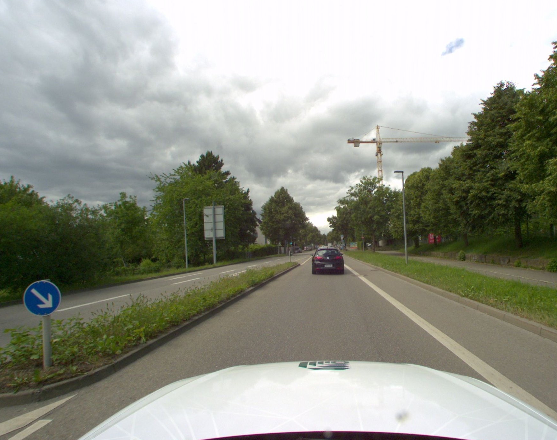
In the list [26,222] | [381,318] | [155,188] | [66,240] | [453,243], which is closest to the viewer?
[381,318]

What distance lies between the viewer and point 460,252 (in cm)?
2539

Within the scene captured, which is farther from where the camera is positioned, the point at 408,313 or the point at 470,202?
the point at 470,202

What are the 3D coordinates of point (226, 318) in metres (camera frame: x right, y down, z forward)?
(-1.09, 2.14, 6.87)

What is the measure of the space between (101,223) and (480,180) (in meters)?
22.5

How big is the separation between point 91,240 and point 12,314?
6122 millimetres

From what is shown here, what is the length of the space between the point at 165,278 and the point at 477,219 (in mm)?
21310

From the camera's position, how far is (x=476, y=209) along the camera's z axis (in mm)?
18426

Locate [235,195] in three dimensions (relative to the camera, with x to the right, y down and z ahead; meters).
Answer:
(-4.93, -2.79, 38.75)

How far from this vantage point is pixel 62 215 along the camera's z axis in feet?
47.2

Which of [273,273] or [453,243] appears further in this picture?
[453,243]

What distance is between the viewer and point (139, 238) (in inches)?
2143

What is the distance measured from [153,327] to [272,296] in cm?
488

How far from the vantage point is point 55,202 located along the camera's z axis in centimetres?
1541

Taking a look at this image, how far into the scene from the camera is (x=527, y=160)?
45.0 feet

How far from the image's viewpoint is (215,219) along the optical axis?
34050 millimetres

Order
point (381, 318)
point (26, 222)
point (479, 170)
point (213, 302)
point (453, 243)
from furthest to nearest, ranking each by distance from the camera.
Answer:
1. point (453, 243)
2. point (479, 170)
3. point (26, 222)
4. point (213, 302)
5. point (381, 318)

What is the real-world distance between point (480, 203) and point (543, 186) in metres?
6.85

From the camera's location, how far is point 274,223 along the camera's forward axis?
197ft

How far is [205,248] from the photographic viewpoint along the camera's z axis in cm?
3766

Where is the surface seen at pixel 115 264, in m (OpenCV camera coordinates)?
(-8.72, 2.45, 18.15)

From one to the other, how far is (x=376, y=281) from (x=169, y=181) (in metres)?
35.6

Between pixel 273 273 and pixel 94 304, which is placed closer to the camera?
pixel 94 304
